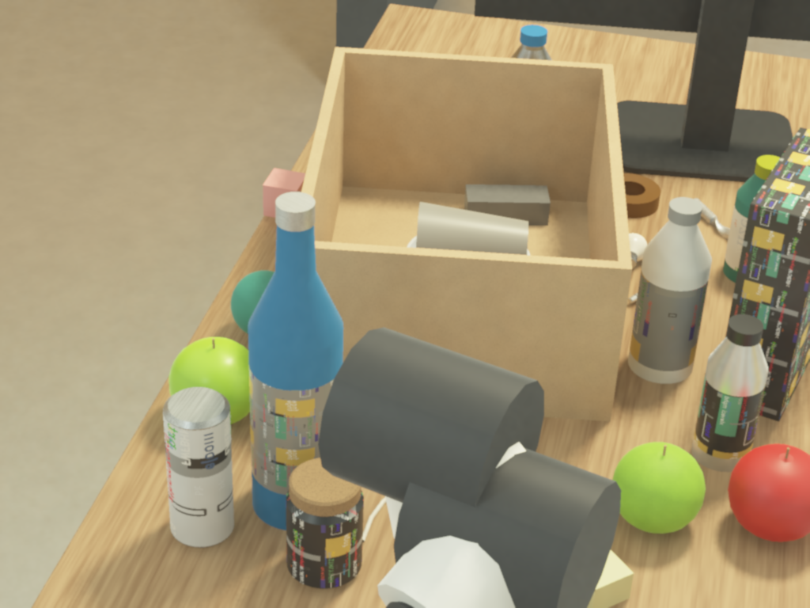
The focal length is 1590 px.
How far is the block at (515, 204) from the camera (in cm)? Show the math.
Real span: about 9.3 cm
Opposite edges: (464, 204), (549, 205)
Span in pixels = sqrt((549 - 464)^2 + (205 - 204)^2) = 85 px
Depth = focal length * real span / span in pixels = 1590 * 9.3 / 85 = 174.0 cm
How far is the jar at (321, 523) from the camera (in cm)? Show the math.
Real span: about 6.0 cm
Opposite edges: (286, 523), (362, 523)
Span in pixels = 362 - 286 = 76 px
Depth = focal length * real span / span in pixels = 1590 * 6.0 / 76 = 125.5 cm
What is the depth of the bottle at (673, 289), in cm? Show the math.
Real span: about 6.1 cm
Opposite edges: (639, 284), (705, 295)
Span in pixels = sqrt((705 - 639)^2 + (295 - 284)^2) = 67 px
Depth = focal length * real span / span in pixels = 1590 * 6.1 / 67 = 144.8 cm
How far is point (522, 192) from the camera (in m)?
1.75
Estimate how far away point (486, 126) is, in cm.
174.7
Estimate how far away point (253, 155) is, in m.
3.43
